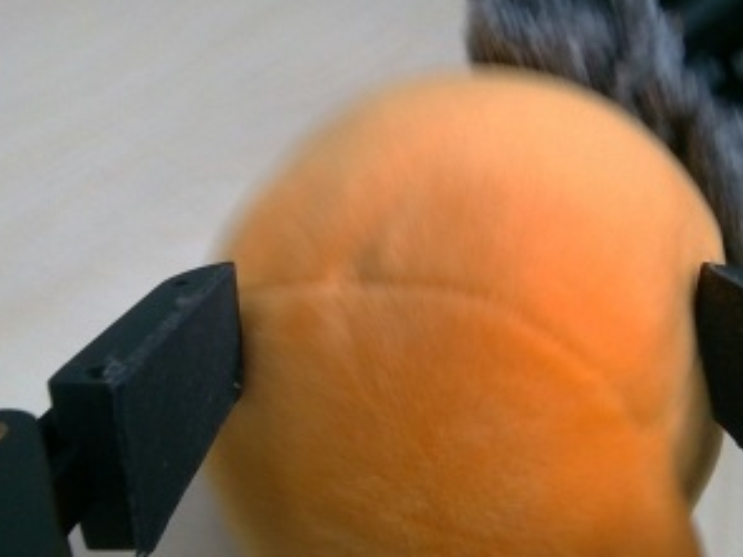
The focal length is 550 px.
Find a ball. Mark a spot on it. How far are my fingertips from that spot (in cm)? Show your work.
Where the fingertips would meet: pixel (462, 291), depth ≈ 11.4 cm
Ball: pixel (462, 331), depth ≈ 7.9 cm
Ahead = object depth − fingertip depth = 7.9 − 11.4 = -3.5 cm
Right of the fingertips ≈ -0.3 cm
Down from the fingertips ≈ 0.4 cm
Total distance = √(ahead² + right² + down²) = √((-3.5)² + (-0.3)² + 0.4²) = 3.5 cm
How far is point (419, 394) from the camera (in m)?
0.080
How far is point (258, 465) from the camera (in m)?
0.089
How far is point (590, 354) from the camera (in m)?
0.079
